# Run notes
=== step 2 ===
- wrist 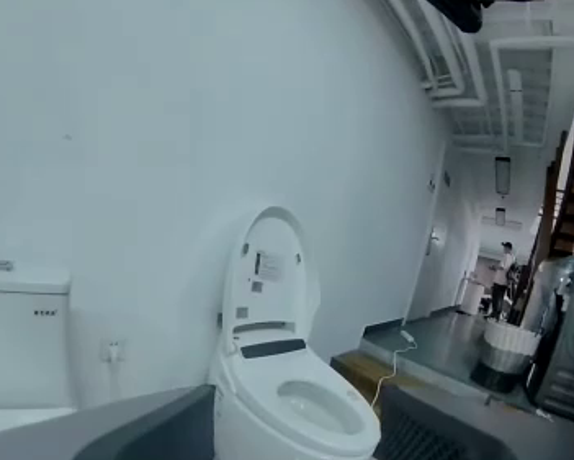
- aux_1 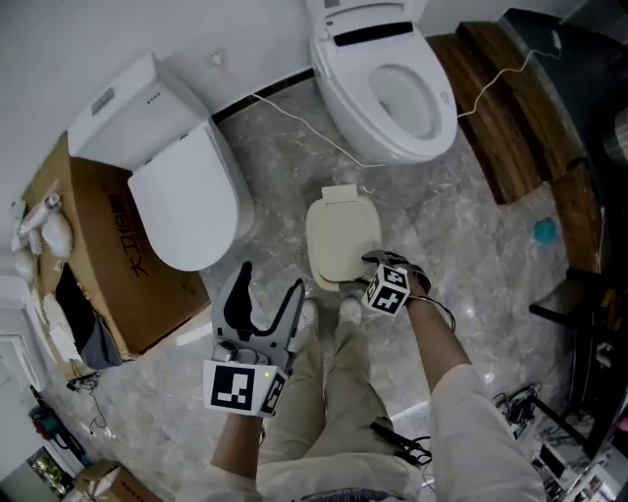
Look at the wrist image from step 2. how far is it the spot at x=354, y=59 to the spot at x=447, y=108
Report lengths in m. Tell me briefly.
Roughly 1.92 metres in a straight line.

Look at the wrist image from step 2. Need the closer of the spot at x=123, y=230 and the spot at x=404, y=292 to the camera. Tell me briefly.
The spot at x=123, y=230, I think.

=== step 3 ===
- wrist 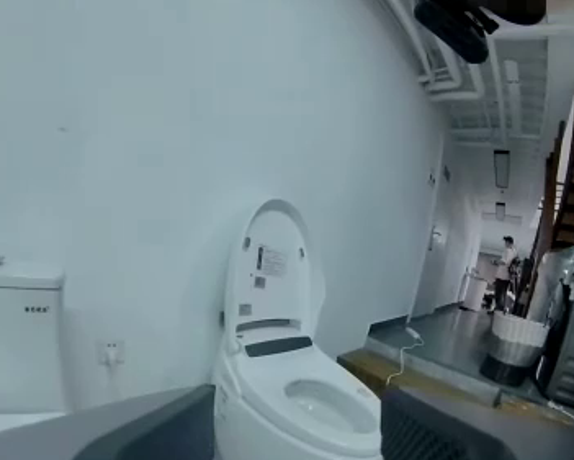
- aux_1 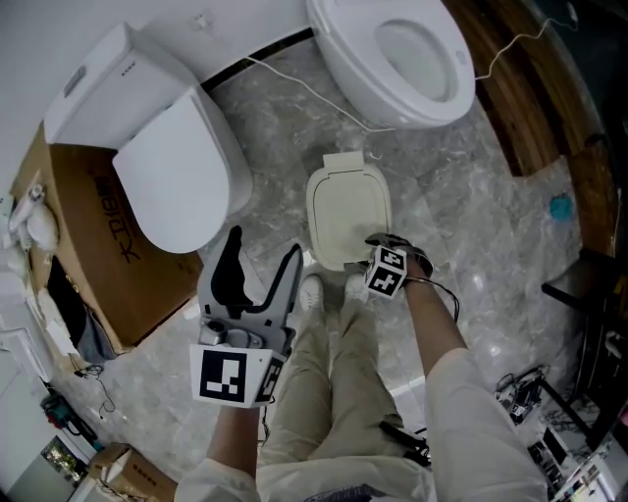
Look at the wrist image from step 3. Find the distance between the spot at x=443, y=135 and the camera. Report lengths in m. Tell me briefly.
Approximately 2.51 metres.

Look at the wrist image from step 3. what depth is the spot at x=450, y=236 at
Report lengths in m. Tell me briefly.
The spot at x=450, y=236 sits about 3.12 metres away.

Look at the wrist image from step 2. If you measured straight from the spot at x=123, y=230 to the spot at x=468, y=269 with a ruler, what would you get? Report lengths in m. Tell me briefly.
About 6.11 metres.

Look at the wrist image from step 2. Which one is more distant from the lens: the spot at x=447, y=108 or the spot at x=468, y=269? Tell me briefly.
The spot at x=468, y=269.

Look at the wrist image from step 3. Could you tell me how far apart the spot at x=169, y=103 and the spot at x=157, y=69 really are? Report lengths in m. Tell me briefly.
Somewhere around 0.11 metres.

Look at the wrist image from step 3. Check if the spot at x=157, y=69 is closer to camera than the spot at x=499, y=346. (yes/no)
Yes.

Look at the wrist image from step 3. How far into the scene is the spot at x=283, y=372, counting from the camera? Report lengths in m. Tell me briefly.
The spot at x=283, y=372 sits about 0.69 metres away.

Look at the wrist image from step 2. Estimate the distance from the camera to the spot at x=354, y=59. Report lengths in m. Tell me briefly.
Close to 1.26 metres.

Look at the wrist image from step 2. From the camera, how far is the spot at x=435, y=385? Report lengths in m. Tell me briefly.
Close to 1.23 metres.

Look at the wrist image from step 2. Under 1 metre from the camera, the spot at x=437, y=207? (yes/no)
No.

